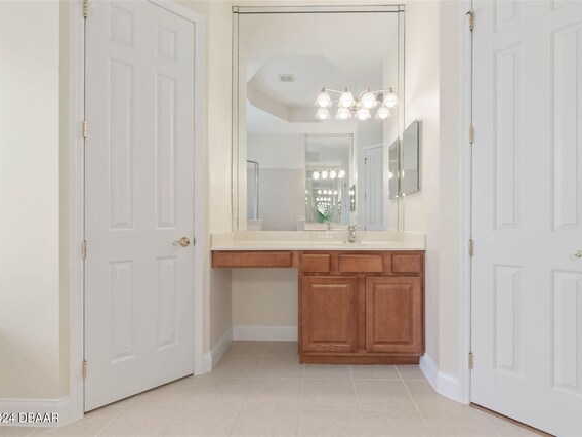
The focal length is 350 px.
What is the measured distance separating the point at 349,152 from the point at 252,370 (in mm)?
1975

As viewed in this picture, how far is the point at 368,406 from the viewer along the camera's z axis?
6.62ft

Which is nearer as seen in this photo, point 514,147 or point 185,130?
point 514,147

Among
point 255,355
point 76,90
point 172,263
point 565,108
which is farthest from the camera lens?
point 255,355

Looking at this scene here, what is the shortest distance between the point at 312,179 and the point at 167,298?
159 cm

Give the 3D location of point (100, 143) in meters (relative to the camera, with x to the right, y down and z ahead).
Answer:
(-1.07, -0.42, 2.03)

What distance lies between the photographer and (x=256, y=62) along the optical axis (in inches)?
125

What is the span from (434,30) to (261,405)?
2581mm

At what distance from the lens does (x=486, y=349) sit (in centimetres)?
192

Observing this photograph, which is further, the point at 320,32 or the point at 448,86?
the point at 320,32

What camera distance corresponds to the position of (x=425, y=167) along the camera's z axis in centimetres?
241

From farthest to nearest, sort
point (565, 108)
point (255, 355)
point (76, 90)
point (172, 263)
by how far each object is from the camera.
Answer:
point (255, 355)
point (172, 263)
point (76, 90)
point (565, 108)

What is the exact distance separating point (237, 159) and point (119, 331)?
1.66 metres

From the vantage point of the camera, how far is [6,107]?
6.20ft

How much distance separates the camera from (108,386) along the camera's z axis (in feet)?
6.78

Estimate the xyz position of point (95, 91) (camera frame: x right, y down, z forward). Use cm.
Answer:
(-108, -71, 201)

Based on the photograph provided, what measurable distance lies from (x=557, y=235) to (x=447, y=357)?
0.95 metres

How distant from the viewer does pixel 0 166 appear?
74.5 inches

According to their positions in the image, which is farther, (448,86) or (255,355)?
(255,355)

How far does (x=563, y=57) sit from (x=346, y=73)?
1.78m

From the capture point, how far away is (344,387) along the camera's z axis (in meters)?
2.26

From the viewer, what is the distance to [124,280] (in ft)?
6.95

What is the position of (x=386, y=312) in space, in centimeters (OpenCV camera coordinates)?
(69, 67, 250)
